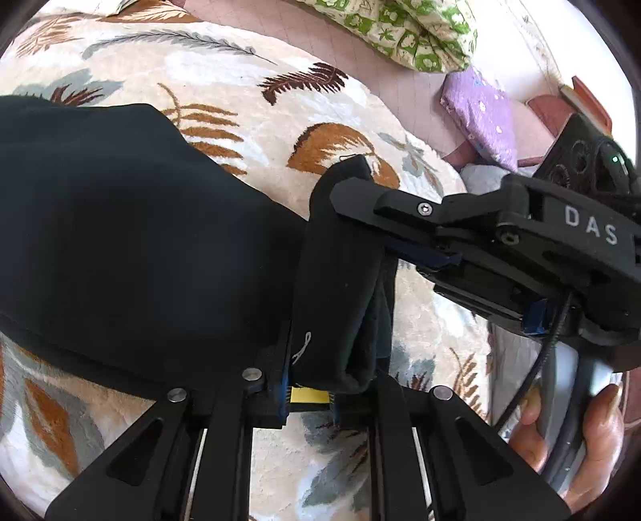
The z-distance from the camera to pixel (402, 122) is 40.4 centimeters.
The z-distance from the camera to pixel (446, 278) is 11.2 centimeters.
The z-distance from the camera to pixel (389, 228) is 8.6 centimeters.
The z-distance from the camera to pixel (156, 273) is 10.3 centimeters.
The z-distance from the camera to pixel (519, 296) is 8.6 centimeters.
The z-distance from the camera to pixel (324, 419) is 13.7 centimeters.
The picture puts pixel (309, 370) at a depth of 8.7 centimeters.
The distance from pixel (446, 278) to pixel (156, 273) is 14.4 centimeters.
